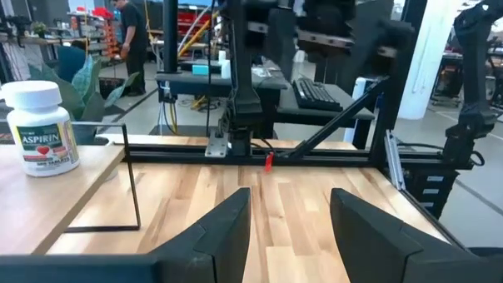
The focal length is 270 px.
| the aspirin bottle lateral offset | 24 cm left |
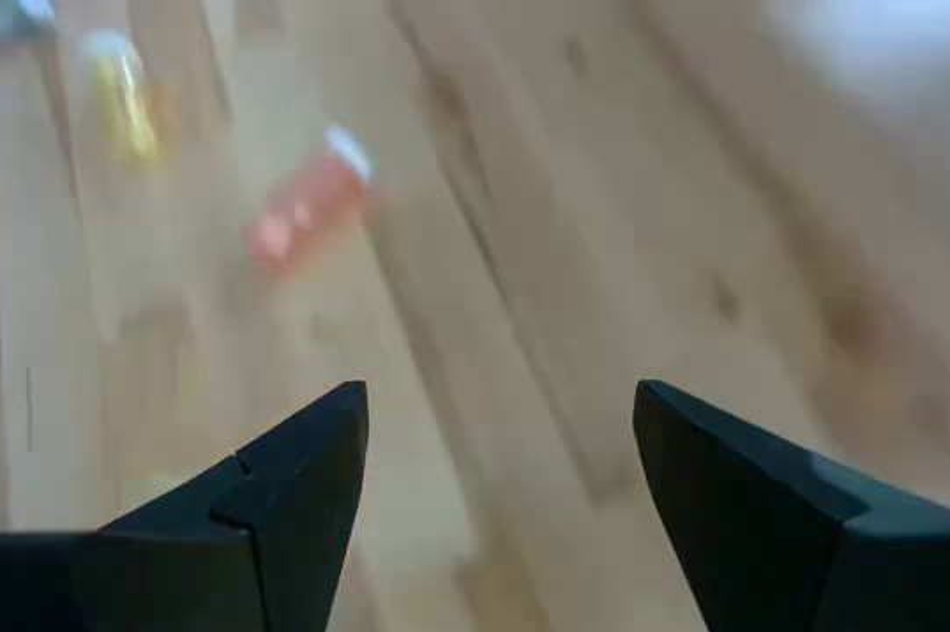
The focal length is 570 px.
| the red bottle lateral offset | 8 cm left |
